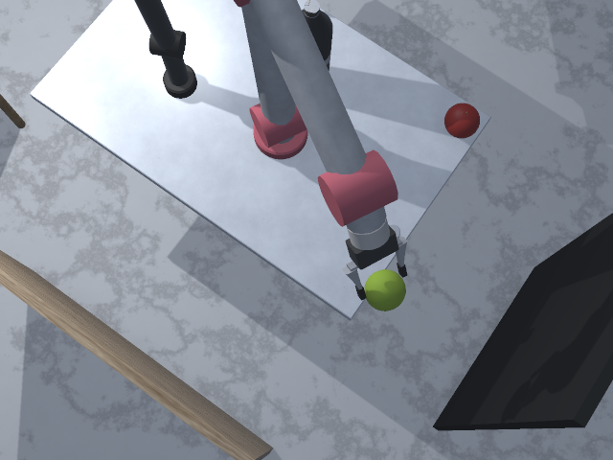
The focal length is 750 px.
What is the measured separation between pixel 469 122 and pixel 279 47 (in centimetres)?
61.9

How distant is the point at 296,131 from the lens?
159.9cm

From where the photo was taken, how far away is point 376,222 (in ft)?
4.09

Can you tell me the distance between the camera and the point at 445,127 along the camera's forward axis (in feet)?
5.51

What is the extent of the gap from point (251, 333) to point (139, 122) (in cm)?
82.7

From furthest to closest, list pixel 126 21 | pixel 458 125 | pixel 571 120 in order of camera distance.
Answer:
1. pixel 571 120
2. pixel 126 21
3. pixel 458 125

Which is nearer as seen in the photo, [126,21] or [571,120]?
[126,21]

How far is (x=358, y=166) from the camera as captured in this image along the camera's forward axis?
1.20 m

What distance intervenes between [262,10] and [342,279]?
0.65 metres

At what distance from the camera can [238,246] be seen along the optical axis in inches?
92.55

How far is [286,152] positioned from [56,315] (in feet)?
2.02

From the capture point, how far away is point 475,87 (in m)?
2.50

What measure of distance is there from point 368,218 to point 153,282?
4.061 feet

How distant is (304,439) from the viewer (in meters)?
2.20

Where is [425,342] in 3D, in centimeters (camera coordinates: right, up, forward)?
(36.1, -34.1, 228.1)

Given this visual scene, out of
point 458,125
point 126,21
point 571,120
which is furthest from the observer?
point 571,120

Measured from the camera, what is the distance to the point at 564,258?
1.97 m

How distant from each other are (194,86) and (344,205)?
0.67m

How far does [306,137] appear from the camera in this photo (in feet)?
5.50

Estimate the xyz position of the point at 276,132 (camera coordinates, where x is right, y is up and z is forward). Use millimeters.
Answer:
(-63, 203, 1574)

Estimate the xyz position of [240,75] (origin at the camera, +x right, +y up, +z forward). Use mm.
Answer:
(-151, 355, 1737)
